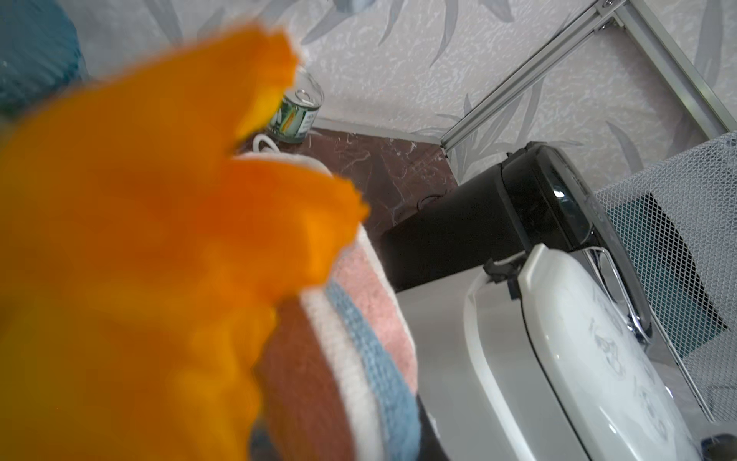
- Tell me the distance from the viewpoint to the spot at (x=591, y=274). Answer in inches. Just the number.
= 8.6
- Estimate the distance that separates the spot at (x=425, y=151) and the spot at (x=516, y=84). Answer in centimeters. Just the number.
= 23.8
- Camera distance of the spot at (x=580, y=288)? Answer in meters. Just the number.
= 0.148
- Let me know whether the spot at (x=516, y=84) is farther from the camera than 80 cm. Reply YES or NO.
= NO.
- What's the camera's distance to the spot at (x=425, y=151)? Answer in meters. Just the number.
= 0.597
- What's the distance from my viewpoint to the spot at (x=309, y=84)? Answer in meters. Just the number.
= 0.351
